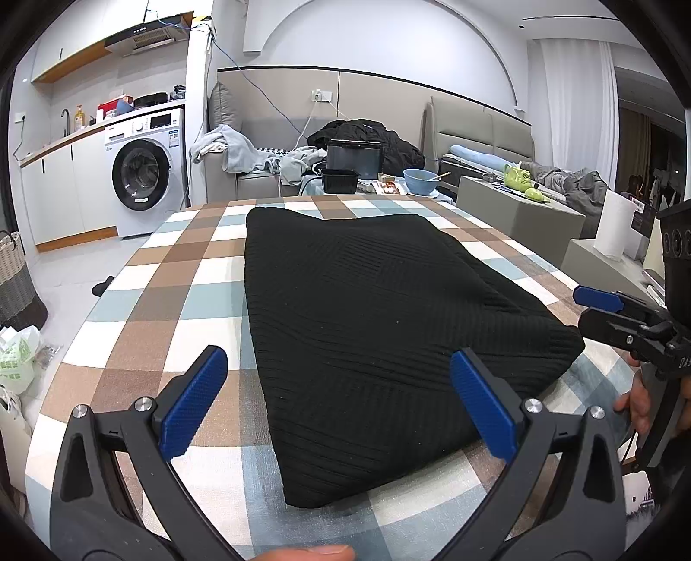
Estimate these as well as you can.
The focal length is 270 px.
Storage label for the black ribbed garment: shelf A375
Q: Work out how far the checked tablecloth seen at x=172, y=302 is from the spot seen at x=371, y=328.
A: 22.1 centimetres
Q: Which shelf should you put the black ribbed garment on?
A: Shelf A375
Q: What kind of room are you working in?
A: A home living area with a kitchenette
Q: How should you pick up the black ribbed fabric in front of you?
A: Pinch a fold and lift gently
Q: Tell me the distance from the viewpoint to the spot at x=348, y=459.
A: 11.4 centimetres
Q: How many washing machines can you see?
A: Just one
